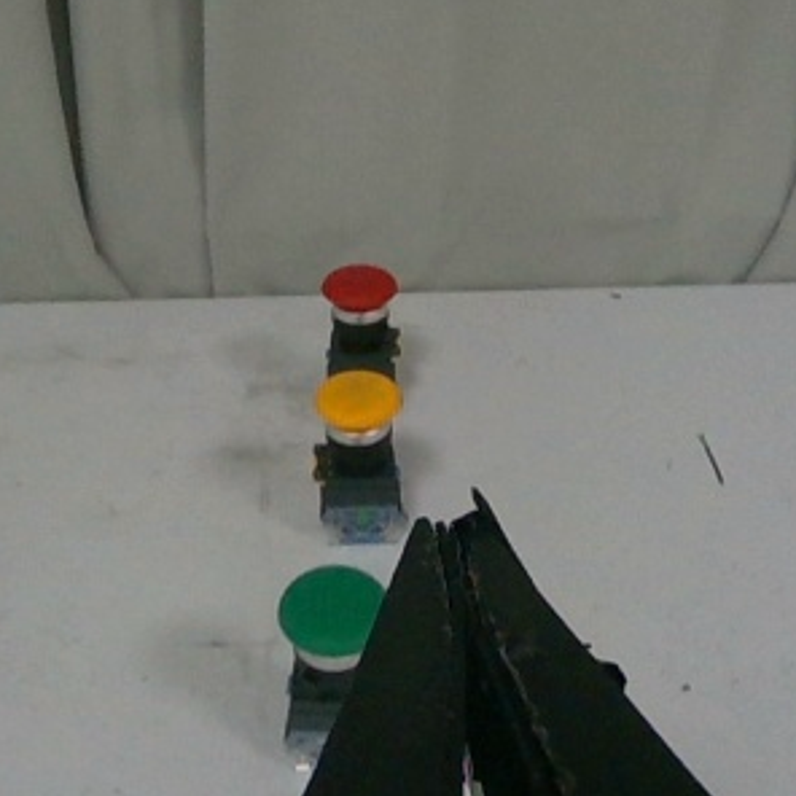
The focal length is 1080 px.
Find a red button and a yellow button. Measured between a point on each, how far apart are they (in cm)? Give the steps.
Red button: at (356, 286), depth: about 53.6 cm
Yellow button: at (356, 399), depth: about 45.6 cm
Difference in the image plane: about 4.9 cm
Depth difference = 53.6 - 45.6 = 8.0 cm
Distance = sqrt(difference in the image plane^2 + depth difference^2) = sqrt(4.9^2 + 8.0^2) = 9.4 cm
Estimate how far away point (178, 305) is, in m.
0.663
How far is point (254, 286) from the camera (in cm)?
66.2
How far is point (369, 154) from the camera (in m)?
0.597
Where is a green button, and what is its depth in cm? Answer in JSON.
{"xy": [326, 614], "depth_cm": 35.6}
